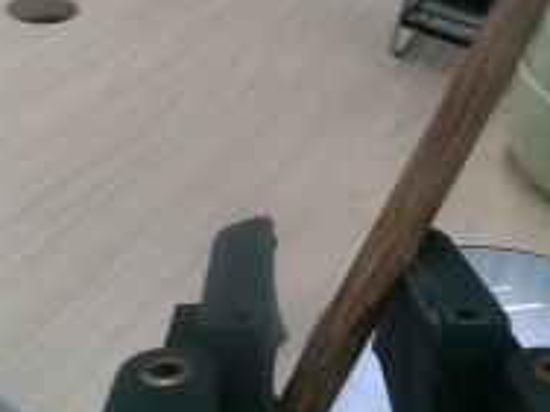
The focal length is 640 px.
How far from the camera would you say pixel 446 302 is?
78 mm

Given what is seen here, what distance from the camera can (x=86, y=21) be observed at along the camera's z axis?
1.479 ft

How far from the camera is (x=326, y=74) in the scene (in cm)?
44.4

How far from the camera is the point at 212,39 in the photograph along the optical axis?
0.459m

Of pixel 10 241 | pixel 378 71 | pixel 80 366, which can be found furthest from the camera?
pixel 378 71

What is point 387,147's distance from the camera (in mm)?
385

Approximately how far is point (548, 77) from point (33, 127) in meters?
0.273

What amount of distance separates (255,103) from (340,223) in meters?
0.115

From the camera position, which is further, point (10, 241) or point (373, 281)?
point (10, 241)

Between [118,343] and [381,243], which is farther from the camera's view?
[118,343]

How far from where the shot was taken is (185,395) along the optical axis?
0.066 m

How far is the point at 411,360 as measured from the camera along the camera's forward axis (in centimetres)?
8.4

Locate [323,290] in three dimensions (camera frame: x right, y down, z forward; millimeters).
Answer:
(22, 39, 288)

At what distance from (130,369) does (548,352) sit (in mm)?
48

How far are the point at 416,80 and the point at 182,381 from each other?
1.372 feet

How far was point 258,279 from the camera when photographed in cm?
8.7

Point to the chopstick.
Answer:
[443, 130]

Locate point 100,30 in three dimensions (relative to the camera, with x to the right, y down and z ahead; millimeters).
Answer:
(-122, -122, 444)
